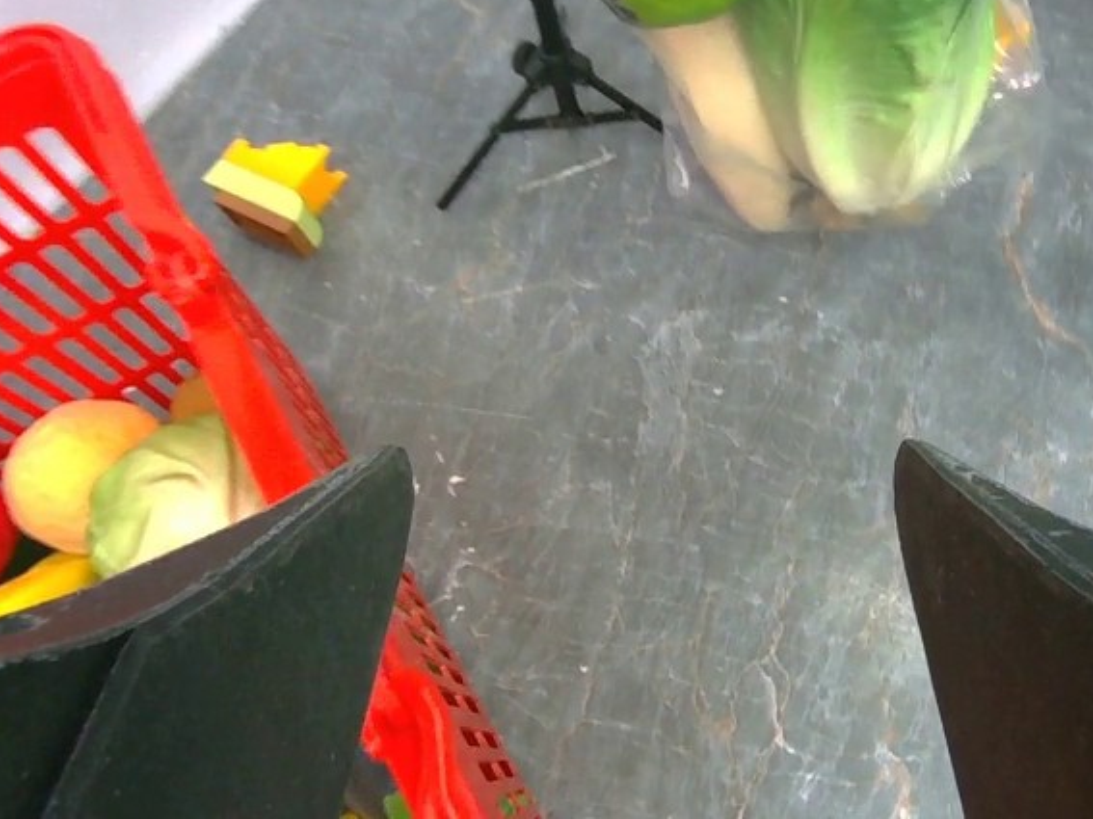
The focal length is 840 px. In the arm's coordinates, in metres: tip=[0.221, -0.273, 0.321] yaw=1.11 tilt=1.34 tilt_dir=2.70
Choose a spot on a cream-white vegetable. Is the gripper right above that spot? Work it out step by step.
Cream-white vegetable: at (721, 116)
Going straight down, the gripper lands at: (711, 662)
Gap right in the picture ≈ 0.018 m
Gap up in the picture ≈ 0.222 m
Picture right, in the arm's axes = (cos(yaw), sin(yaw)) = (cos(1.11), sin(1.11)) = (0.445, 0.896)
Picture up, in the arm's axes = (-sin(yaw), cos(yaw)) = (-0.896, 0.445)
Move = gap right × picture right + gap up × picture up = 0.018 × (0.445, 0.896) + 0.222 × (-0.896, 0.445) = (-0.191, 0.115) m
New position = tip + move = (0.221, -0.273) + (-0.191, 0.115) = (0.030, -0.158) m
Length of the move = √((-0.191)² + 0.115²) = 0.223 m
Lined up (within 0.02 m)? 0.223 ≥ 0.02, so no
